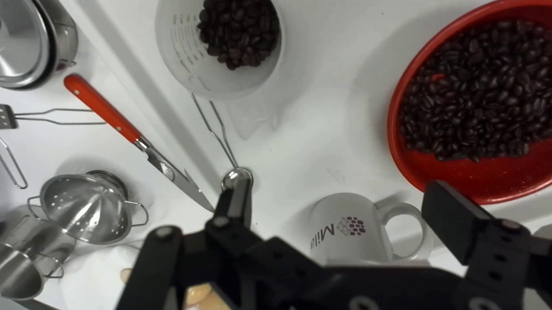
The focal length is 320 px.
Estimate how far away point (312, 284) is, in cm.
8.1
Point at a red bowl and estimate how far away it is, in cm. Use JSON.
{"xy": [496, 183], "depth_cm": 27.8}
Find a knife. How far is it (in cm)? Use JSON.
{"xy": [103, 107], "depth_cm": 31.8}
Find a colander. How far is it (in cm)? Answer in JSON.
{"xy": [86, 209], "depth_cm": 35.6}
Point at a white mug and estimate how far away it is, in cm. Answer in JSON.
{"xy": [345, 228], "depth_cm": 29.6}
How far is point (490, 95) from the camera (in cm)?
25.9
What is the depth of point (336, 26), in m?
0.267
